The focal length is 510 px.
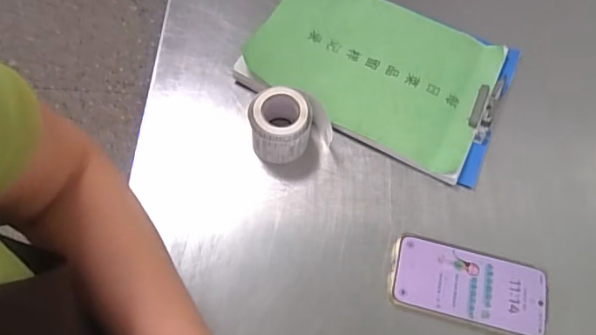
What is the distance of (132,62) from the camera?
5.245ft

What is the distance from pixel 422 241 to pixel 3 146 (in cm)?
40.5

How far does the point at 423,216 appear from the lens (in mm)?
565

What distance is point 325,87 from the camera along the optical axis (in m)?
0.607

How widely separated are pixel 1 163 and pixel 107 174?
106 mm

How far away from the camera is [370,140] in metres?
0.587

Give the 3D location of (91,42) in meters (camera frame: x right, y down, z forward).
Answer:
(-0.682, -0.412, 1.652)

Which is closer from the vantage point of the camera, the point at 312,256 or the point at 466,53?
the point at 312,256

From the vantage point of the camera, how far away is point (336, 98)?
1.968ft

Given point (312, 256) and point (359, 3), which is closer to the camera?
point (312, 256)

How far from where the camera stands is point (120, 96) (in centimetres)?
154.7

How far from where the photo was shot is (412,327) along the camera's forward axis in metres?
0.527

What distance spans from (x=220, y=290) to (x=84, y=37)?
1.407 meters

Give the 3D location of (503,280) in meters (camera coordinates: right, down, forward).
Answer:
(0.210, 0.115, 0.532)

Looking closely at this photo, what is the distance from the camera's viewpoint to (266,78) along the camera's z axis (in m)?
0.603

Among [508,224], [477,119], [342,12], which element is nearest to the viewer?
[477,119]

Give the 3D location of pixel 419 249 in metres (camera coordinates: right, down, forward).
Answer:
(0.127, 0.085, 0.538)

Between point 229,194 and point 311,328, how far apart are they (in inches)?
6.45

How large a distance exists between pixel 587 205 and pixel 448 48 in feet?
1.601

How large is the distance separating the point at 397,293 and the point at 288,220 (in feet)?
0.440

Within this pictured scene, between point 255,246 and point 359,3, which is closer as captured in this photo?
point 255,246

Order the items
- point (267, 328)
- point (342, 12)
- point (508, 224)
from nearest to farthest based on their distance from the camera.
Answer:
point (267, 328) → point (342, 12) → point (508, 224)

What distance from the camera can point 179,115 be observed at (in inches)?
23.66
